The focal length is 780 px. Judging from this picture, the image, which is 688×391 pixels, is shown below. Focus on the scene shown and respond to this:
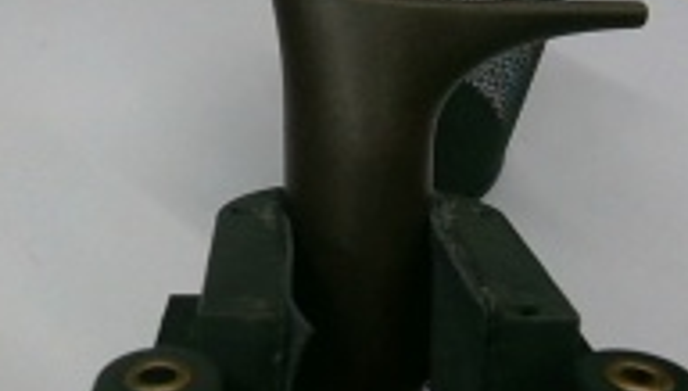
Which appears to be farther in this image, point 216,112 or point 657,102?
point 657,102

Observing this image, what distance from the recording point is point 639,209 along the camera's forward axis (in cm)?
29.7

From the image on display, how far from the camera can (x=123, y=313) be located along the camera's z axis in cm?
25.0

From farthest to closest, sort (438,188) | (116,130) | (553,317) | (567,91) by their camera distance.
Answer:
(567,91)
(116,130)
(438,188)
(553,317)

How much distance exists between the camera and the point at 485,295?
2.97 inches

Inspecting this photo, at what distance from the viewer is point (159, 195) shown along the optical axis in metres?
0.282

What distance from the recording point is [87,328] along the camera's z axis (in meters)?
0.246

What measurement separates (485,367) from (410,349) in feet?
0.061

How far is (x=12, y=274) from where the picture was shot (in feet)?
0.839

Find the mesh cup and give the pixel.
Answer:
(492,109)

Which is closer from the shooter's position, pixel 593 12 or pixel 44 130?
pixel 593 12

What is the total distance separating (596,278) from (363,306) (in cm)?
20.6

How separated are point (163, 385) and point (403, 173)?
35 mm

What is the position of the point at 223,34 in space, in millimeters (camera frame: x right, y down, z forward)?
(-53, -71, 340)

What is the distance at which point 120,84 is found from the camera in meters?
0.315

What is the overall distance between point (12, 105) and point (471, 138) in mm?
180

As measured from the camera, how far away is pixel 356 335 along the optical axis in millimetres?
90

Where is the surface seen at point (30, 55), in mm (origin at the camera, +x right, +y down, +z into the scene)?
(-133, -59, 322)
